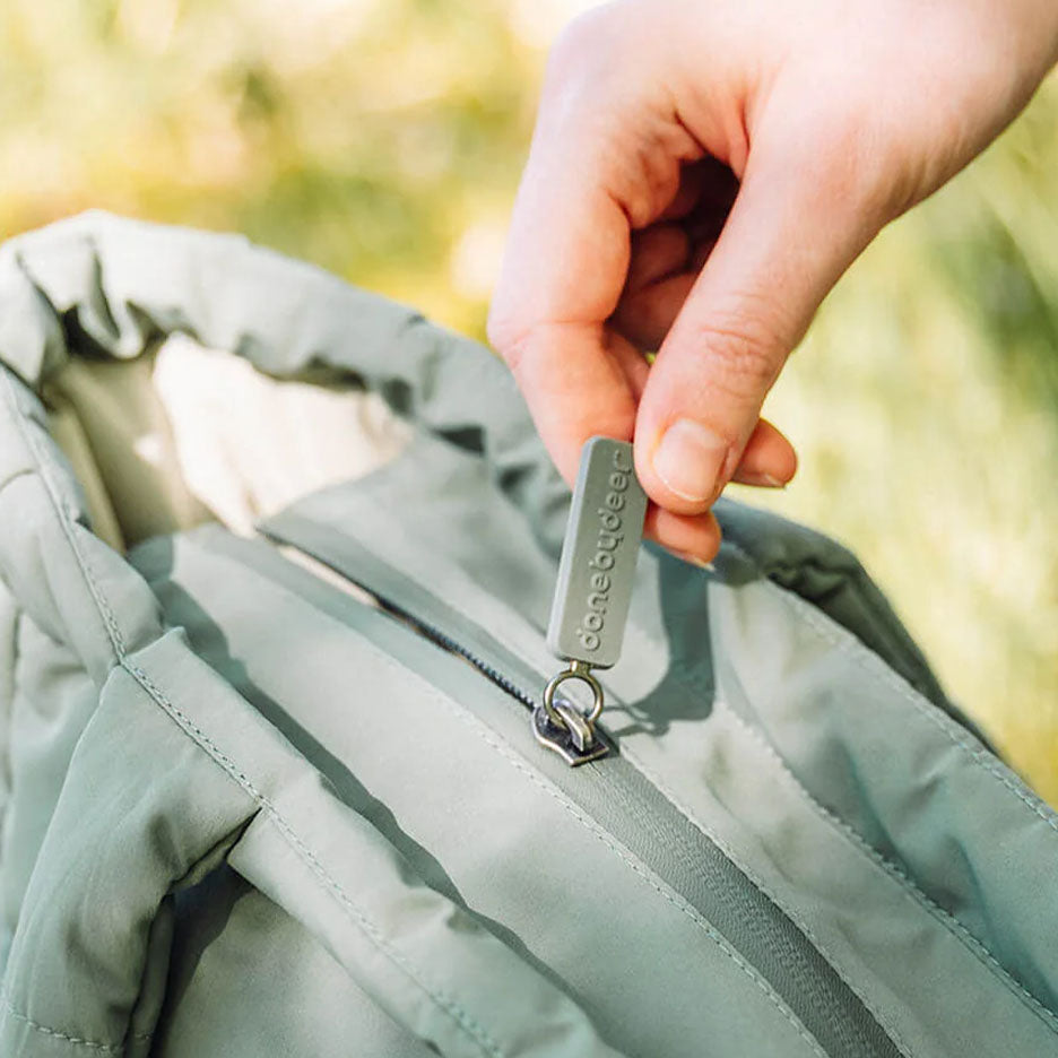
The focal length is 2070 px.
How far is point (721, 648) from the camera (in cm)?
38.8
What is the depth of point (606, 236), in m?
0.41
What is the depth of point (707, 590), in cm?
39.5
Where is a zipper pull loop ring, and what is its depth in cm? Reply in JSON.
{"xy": [567, 708], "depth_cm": 36.8}
